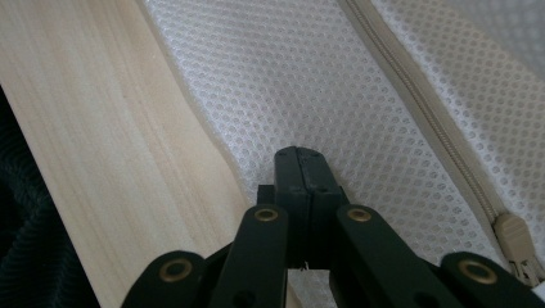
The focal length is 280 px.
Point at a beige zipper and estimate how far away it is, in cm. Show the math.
Position in the image: (426, 116)
Edge pixels: (430, 147), (460, 128)
Apparent span = √((460 − 430)² + (147 − 128)²) = 36 px
True span ≈ 1.3 cm
Depth = focal length × true span ÷ apparent span = 280 × 1.3 ÷ 36 = 10.1 cm
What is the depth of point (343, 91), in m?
0.104
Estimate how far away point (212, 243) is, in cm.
11.0
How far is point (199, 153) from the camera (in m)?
0.115
